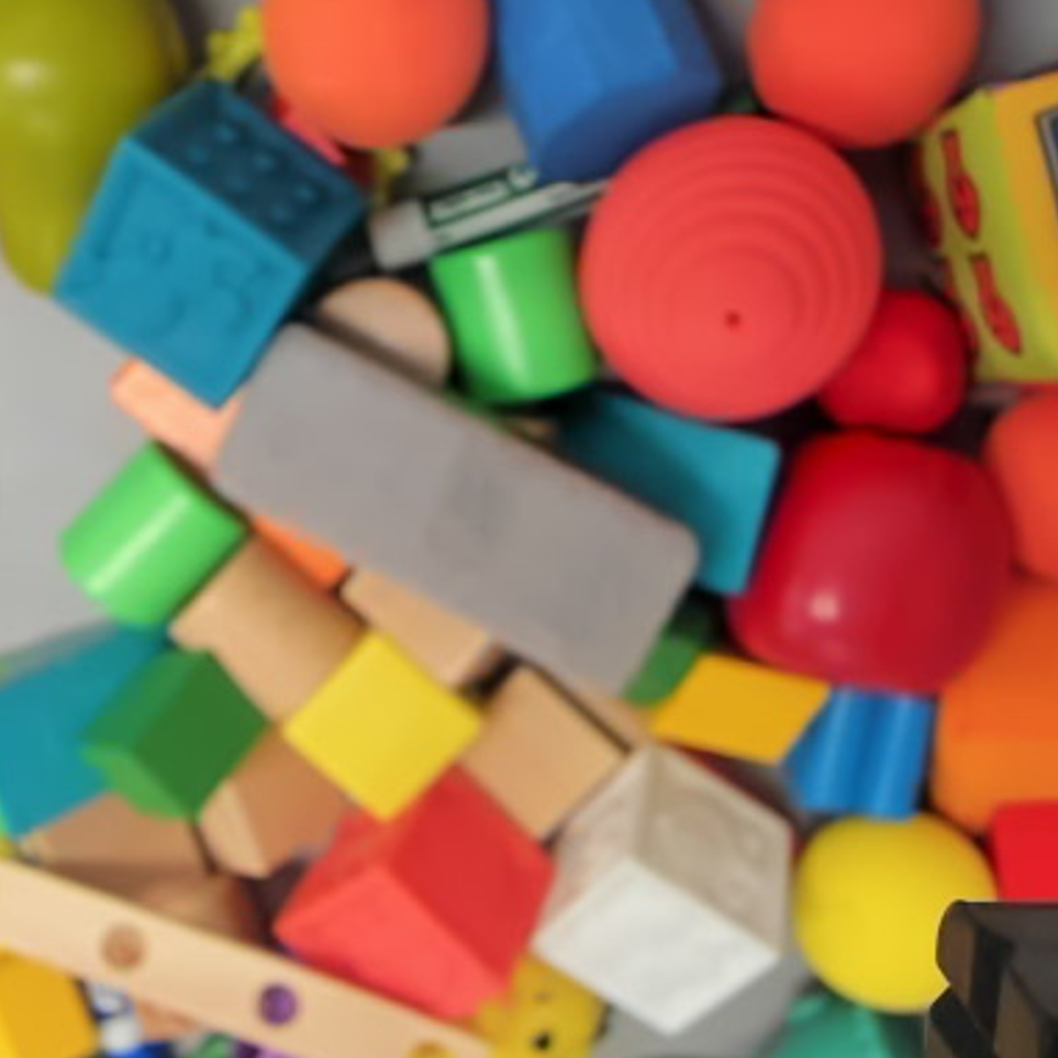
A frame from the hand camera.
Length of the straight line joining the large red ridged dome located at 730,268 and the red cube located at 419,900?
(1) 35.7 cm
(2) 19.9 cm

2

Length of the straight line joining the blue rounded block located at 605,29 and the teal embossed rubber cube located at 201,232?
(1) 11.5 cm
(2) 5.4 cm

1

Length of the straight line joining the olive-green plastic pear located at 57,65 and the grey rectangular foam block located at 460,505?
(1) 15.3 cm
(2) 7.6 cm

1

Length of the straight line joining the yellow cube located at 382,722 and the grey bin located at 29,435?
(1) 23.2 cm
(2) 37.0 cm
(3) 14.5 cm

3

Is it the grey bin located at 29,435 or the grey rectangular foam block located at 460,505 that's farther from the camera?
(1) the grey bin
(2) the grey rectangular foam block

1

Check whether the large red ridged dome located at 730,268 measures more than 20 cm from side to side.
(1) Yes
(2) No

2

